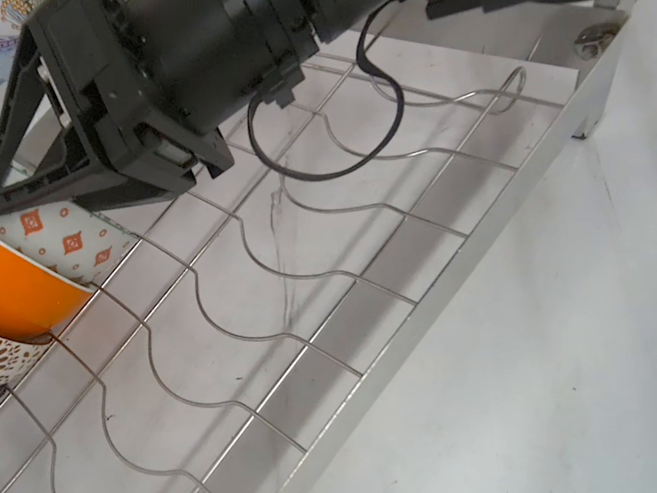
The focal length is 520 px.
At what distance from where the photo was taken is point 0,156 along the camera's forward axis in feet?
0.650

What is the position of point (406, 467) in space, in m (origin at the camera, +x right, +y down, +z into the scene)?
(0.034, 0.094, 0.247)

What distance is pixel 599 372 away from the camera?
10.33 inches

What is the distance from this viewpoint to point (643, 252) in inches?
11.47

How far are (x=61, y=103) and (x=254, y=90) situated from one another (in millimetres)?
74

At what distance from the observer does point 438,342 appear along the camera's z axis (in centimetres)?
28.0

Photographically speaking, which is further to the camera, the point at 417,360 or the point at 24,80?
the point at 417,360

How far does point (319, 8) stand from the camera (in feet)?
0.630

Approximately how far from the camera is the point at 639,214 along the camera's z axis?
0.993ft

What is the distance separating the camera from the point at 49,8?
0.173 m

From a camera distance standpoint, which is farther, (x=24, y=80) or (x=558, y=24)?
(x=558, y=24)

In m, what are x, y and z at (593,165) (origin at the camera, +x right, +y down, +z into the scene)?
(0.126, -0.035, 0.323)

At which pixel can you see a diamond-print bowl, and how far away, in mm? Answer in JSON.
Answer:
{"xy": [69, 239], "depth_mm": 234}

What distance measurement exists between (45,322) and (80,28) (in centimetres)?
14.2

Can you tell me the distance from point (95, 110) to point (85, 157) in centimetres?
1.6

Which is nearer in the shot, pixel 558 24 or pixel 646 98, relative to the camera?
pixel 558 24

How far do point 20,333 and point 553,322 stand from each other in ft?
0.846

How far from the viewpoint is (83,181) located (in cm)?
18.4
